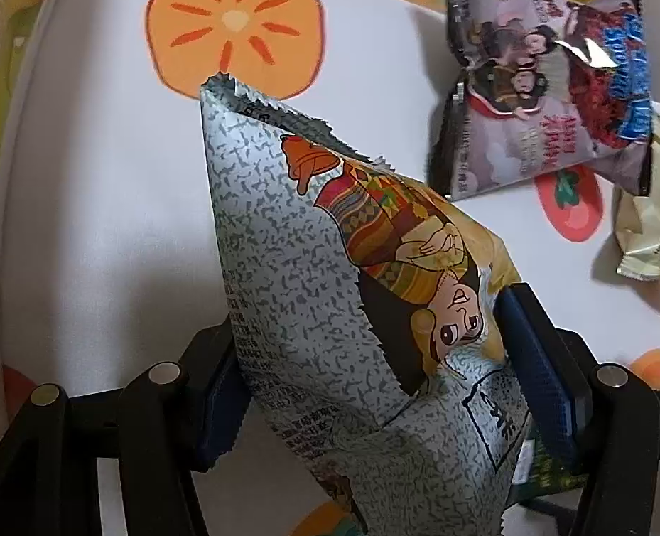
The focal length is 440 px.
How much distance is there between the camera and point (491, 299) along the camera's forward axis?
99 millimetres

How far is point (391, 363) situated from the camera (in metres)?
0.08

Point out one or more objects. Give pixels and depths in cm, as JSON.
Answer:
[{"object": "grey packet", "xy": [347, 283], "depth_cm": 7.9}, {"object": "purple packet", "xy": [540, 84], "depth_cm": 15.3}, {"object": "worktop", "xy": [105, 185], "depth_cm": 14.0}]

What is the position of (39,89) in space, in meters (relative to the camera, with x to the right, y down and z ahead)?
(-0.115, -0.060, 0.131)

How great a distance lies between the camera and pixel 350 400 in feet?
0.27

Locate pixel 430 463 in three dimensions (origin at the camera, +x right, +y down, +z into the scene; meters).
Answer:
(0.017, 0.038, 0.076)

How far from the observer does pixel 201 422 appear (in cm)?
7.6

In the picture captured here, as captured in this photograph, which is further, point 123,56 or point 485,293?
point 123,56

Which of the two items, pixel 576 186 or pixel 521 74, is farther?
pixel 576 186

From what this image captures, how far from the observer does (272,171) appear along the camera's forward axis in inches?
2.79

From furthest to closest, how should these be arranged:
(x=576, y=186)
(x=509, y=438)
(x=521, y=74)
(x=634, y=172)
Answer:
(x=576, y=186) → (x=634, y=172) → (x=521, y=74) → (x=509, y=438)

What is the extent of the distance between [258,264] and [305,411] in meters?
0.03

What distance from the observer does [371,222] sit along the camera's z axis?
8.0 centimetres

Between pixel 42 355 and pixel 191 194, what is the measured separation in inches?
3.22

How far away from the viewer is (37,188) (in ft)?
0.43

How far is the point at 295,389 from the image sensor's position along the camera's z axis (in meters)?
0.09

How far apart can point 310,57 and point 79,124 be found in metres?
0.10

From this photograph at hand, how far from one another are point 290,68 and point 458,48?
0.07 metres
